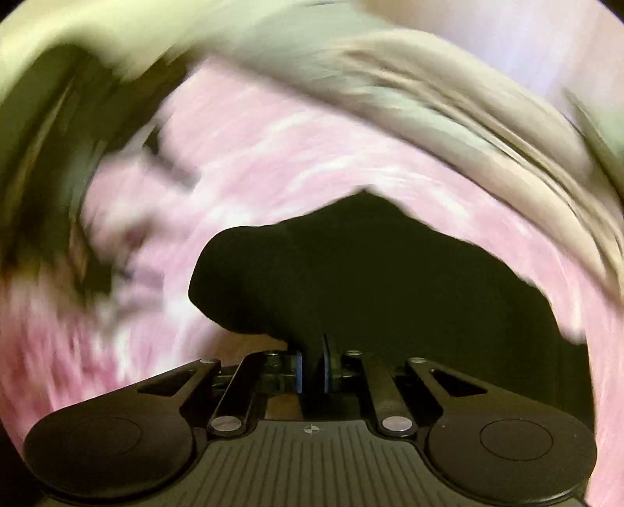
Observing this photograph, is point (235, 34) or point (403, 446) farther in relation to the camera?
point (235, 34)

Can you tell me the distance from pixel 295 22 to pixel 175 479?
2.241ft

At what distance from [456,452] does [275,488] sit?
0.036 meters

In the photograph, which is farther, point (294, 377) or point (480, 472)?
point (294, 377)

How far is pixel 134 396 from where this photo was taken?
2.50 inches

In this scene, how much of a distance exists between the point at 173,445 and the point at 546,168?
1.834ft

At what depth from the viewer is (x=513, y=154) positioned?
37.1 centimetres

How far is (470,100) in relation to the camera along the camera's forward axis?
375 mm

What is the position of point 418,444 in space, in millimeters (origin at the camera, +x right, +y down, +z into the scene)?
(23, 38, 52)

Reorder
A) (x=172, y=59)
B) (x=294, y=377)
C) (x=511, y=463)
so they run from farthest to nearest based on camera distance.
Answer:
(x=172, y=59) > (x=294, y=377) > (x=511, y=463)

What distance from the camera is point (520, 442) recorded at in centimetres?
4.3

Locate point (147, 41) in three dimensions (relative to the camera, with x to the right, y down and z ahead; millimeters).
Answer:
(-384, -537, 465)

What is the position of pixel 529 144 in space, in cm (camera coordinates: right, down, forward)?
(36.1, -20.3, 35.4)

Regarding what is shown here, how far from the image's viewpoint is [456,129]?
1.307ft

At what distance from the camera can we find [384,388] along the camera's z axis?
74 mm

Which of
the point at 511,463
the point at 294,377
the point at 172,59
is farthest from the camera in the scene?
the point at 172,59

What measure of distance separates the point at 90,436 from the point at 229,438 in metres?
0.033

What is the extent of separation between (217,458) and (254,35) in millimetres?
706

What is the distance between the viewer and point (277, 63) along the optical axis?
493 mm

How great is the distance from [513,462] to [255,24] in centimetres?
74.0

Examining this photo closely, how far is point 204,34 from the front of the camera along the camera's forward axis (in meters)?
0.528

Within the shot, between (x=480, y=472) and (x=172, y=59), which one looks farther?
(x=172, y=59)

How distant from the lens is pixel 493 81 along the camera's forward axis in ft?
1.119
